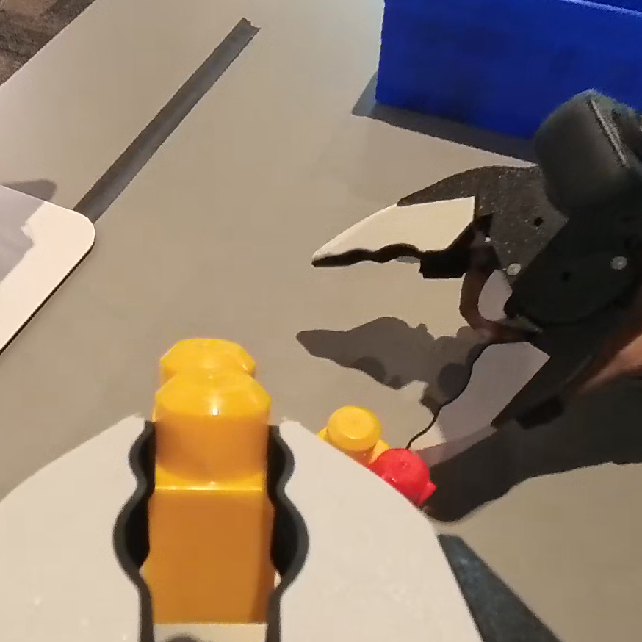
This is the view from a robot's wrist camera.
Prompt: Depth reading at the surface at (x=106, y=574)? In cm, please. No need to be exact. Say it as you would aloud.
Response: seven centimetres

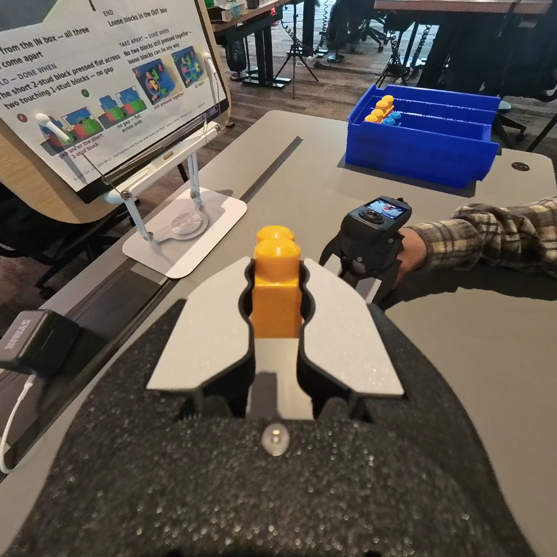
Prompt: Depth reading at the surface at (x=112, y=104)? In cm, please. No need to be exact. Say it as you would aloud.
Response: twenty-six centimetres

